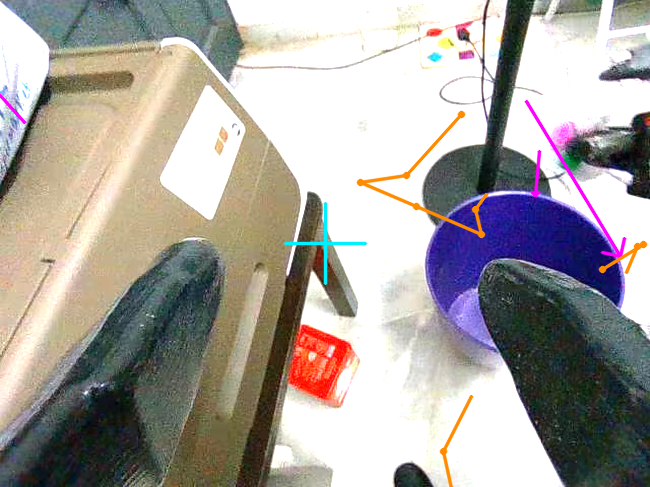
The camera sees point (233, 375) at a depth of 0.34 m.
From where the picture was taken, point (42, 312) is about 0.22 m away.
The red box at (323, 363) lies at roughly 0.76 m from the camera.
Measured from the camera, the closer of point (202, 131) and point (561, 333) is point (561, 333).
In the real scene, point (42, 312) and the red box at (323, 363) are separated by 0.59 m, point to point.
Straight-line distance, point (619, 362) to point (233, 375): 0.32 m.
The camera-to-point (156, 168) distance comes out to 0.28 m.
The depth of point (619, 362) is 0.06 m.
